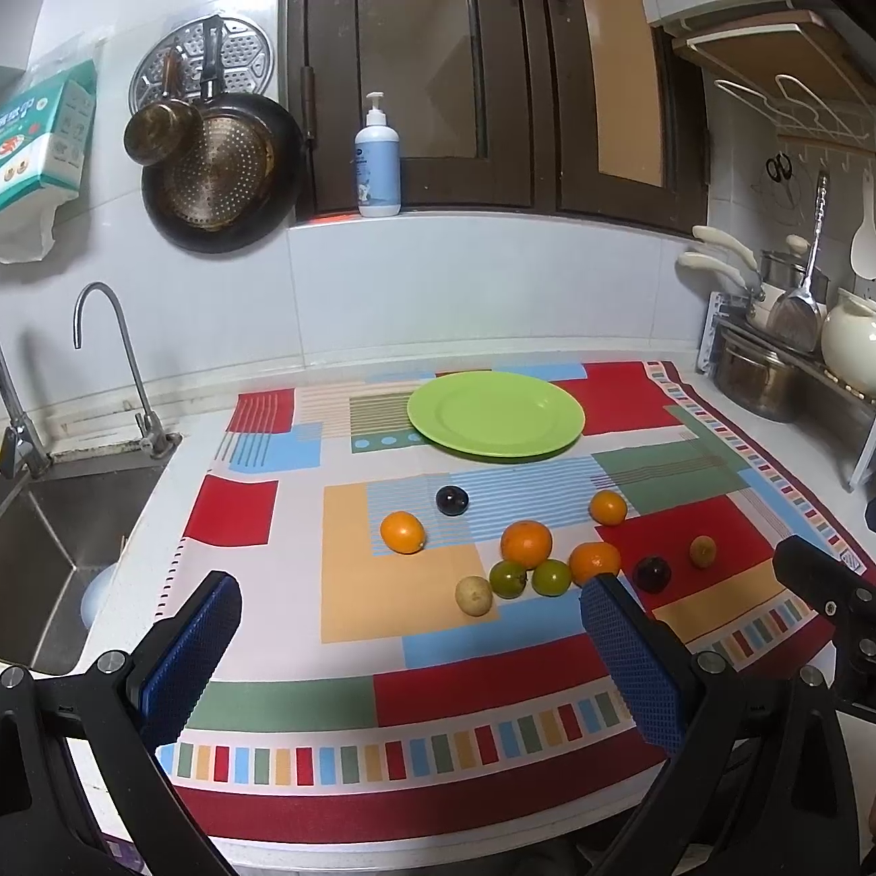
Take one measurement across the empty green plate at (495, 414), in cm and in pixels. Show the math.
True size ≈ 21.8 cm
Opposite edges: (406, 406), (584, 424)
Size in the image = √((584 - 406)² + (424 - 406)²) = 179 px
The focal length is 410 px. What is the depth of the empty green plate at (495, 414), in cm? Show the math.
Depth = focal length × true size / size in the image = 410 × 21.8 / 179 = 49.9 cm
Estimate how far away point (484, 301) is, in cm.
56.4
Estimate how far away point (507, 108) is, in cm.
45.0
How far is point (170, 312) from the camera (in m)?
0.499
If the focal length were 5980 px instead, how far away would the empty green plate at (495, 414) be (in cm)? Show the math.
Depth = focal length × true size / size in the image = 5980 × 21.8 / 179 = 728.3 cm
